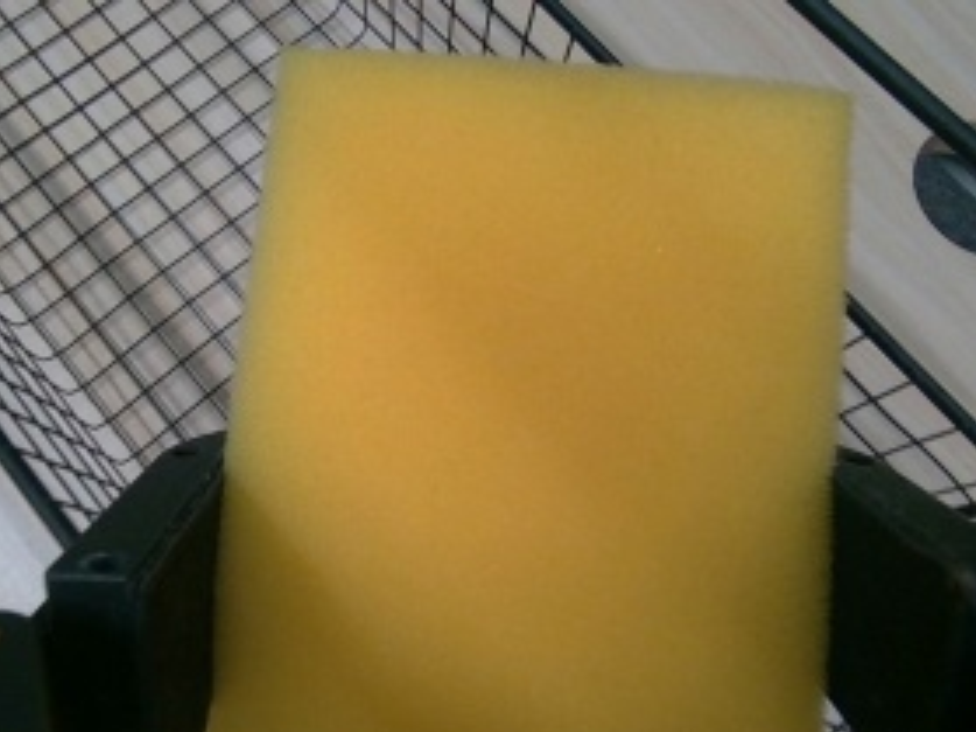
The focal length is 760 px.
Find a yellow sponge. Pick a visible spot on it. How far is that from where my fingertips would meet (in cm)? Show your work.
Where the fingertips would meet: pixel (492, 464), depth ≈ 11.2 cm
Yellow sponge: pixel (529, 457), depth ≈ 8.2 cm
Ahead = object depth − fingertip depth = 8.2 − 11.2 = -3.0 cm
Right of the fingertips ≈ 0.2 cm
Down from the fingertips ≈ -0.3 cm
Straight-line distance = √(ahead² + right² + down²) = √((-3.0)² + 0.2² + (-0.3)²) = 3.0 cm
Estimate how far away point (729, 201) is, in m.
0.083
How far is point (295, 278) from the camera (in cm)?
8.4
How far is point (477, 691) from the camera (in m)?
0.081
